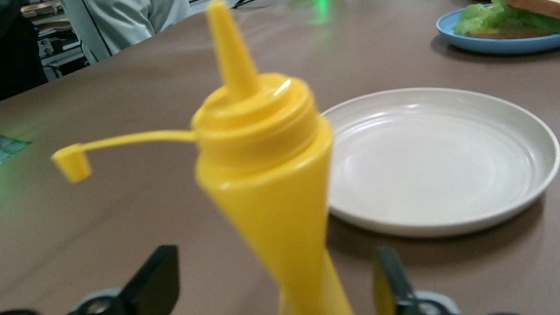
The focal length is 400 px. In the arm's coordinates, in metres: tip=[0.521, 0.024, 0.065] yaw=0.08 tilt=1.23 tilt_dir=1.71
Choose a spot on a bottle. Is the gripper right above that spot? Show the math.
Bottle: at (267, 166)
Where the gripper would land: (279, 261)
Gap right in the picture ≈ 0.008 m (measured parallel to the ground, though from here the point appears left of the landing spot)
Gap up in the picture ≈ -0.013 m (measured parallel to the ground, though from here the point appears above the landing spot)
Picture right, in the arm's axes = (cos(yaw), sin(yaw)) = (cos(0.08), sin(0.08)) = (0.997, 0.080)
Picture up, in the arm's axes = (-sin(yaw), cos(yaw)) = (-0.080, 0.997)
Move = gap right × picture right + gap up × picture up = 0.008 × (0.997, 0.080) + (-0.013) × (-0.080, 0.997) = (0.009, -0.012) m
New position = tip + move = (0.521, 0.024) + (0.009, -0.012) = (0.530, 0.012) m
Length of the move = √(0.009² + (-0.012)²) = 0.015 m
Lined up (within 0.02 m)? 0.015 < 0.02, so yes
